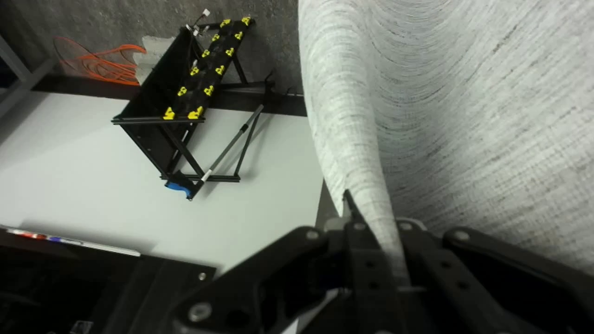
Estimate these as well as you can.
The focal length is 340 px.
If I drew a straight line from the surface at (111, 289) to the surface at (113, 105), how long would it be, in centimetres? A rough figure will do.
Roughly 118 centimetres
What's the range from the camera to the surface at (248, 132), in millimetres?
Roughly 1789 millimetres
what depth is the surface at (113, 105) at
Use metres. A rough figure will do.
Roughly 2.07 metres
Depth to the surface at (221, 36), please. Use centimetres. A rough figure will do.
Roughly 151 centimetres
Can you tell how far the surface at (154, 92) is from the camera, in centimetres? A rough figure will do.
Roughly 149 centimetres
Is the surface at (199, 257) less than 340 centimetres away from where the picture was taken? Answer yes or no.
Yes
